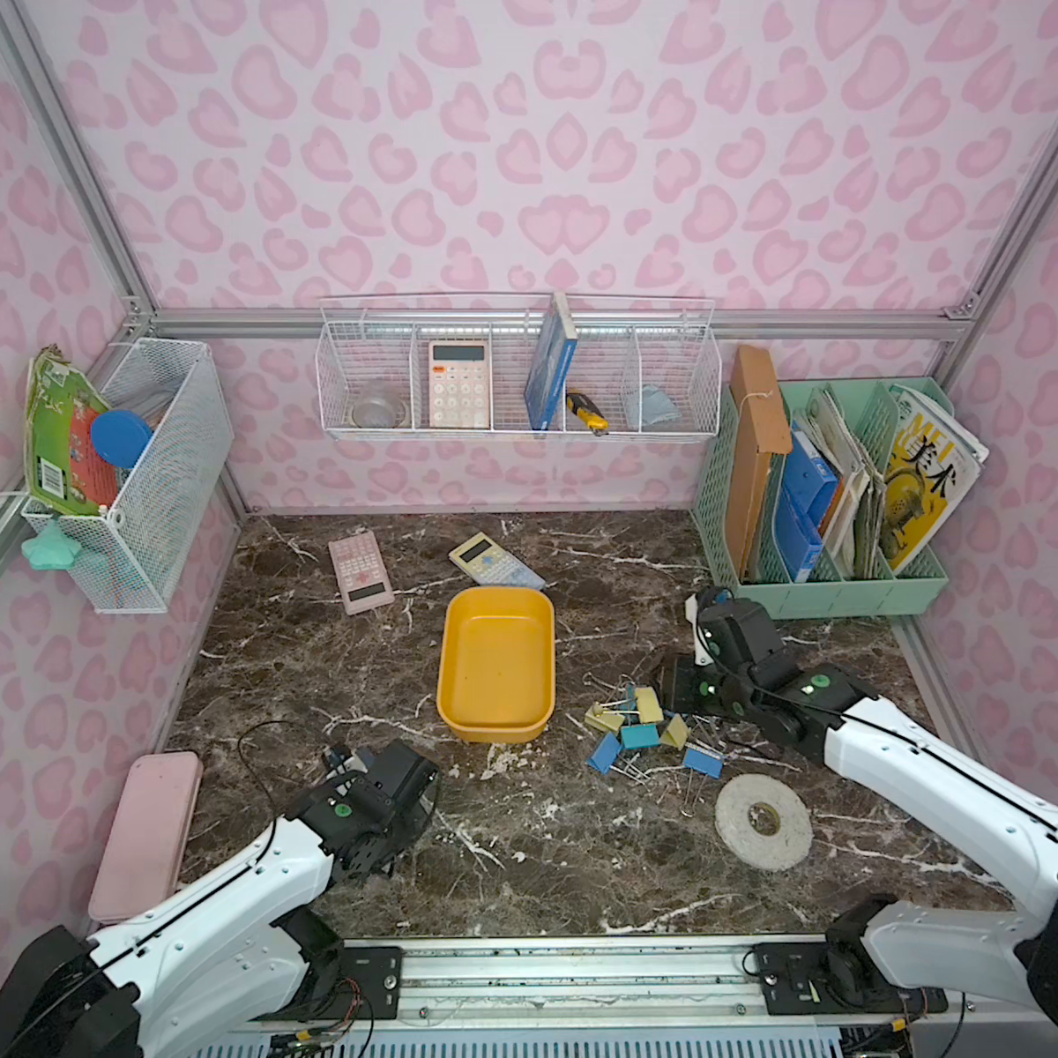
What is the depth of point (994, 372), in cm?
95.5
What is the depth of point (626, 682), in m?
0.99
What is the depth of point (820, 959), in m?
0.75
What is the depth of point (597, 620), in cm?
107.4
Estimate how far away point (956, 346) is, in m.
0.98
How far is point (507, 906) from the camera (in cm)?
80.5
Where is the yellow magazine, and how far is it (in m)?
(935, 458), 0.990 m
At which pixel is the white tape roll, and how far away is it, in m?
(778, 851), 0.834 m
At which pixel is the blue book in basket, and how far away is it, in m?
(552, 362), 0.888 m
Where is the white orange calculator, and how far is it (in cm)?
(458, 390), 96.3 cm
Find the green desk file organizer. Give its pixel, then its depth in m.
(815, 499), 0.975 m
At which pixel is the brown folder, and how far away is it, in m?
(758, 429), 0.855 m
